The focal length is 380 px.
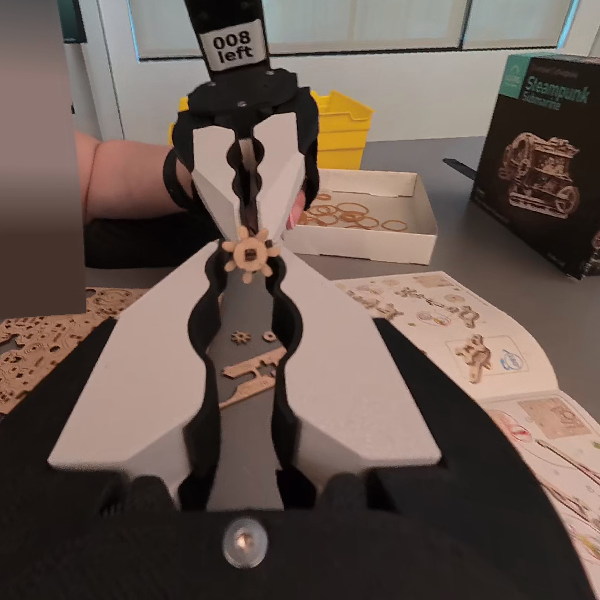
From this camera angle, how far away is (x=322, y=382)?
0.080 metres

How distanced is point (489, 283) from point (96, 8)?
9.575ft

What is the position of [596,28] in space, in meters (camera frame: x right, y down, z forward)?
(2.012, -1.890, 2.811)

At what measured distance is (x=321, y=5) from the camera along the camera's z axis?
2466mm

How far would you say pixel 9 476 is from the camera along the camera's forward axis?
0.058 m

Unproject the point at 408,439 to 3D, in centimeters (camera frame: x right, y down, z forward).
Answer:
(1.8, 2.4, 7.2)

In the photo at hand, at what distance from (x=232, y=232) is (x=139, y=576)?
0.148 m

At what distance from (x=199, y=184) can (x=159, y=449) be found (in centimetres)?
16.1

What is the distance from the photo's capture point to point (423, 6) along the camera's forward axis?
257.9cm

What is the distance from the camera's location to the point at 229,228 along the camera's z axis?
0.181m

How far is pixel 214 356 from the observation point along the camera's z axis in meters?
0.287

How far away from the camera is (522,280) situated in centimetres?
38.9

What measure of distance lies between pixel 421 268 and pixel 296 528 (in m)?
0.371

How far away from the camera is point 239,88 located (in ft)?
0.783

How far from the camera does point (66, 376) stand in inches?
2.94

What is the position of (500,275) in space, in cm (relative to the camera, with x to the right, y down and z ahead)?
(18.7, -2.6, 39.4)

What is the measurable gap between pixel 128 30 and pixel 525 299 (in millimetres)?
2893

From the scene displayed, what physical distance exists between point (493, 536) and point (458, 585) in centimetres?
1.2
